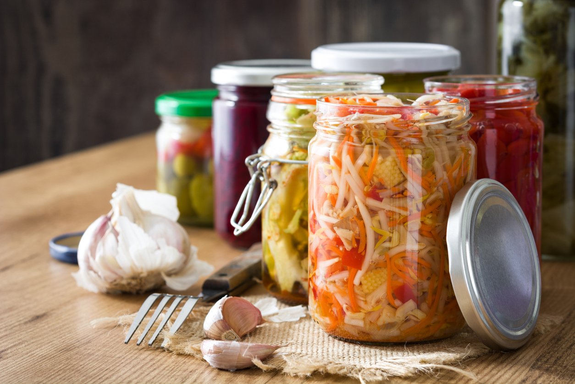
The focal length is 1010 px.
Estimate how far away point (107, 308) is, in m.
0.561
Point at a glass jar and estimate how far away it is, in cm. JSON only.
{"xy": [386, 214], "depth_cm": 48.3}
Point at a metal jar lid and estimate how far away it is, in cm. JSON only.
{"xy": [494, 265], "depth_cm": 49.3}
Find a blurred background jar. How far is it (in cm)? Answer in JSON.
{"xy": [294, 173], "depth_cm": 56.0}
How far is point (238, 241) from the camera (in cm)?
67.2
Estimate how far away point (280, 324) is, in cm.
53.4
